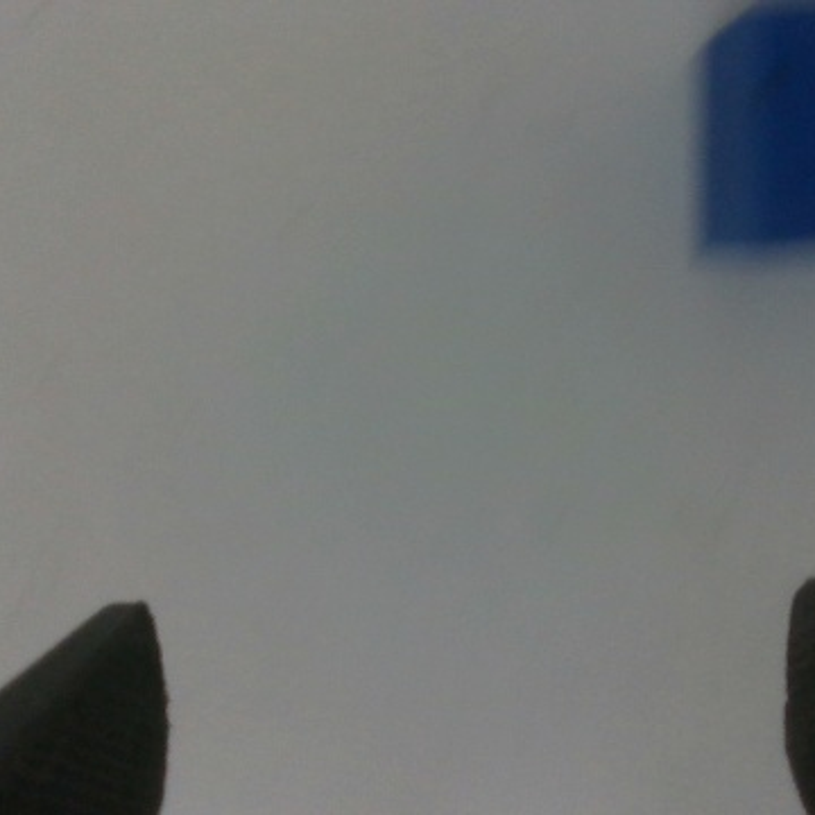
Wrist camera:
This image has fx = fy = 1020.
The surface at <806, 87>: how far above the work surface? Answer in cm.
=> 5.3
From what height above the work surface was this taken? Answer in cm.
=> 27.5
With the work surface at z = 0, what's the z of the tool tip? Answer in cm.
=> 16.1
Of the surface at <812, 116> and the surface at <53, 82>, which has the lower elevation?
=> surface at <53, 82>
